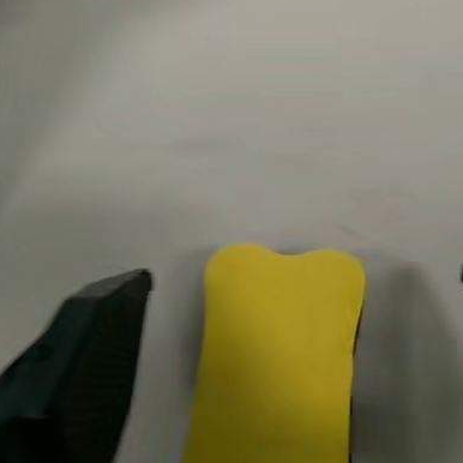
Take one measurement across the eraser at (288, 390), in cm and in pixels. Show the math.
Actual size ≈ 3.0 cm
Edges: (196, 385), (351, 395)
Size in the image = sqrt((351 - 196)^2 + (395 - 385)^2) = 155 px
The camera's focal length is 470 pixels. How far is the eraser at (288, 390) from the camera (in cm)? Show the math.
Depth = focal length * actual size / size in the image = 470 * 3.0 / 155 = 9.1 cm
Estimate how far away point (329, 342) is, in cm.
9.7
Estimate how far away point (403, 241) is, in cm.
12.0
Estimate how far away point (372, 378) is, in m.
0.10
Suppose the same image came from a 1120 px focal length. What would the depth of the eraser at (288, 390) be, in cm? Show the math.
Depth = focal length * actual size / size in the image = 1120 * 3.0 / 155 = 21.7 cm
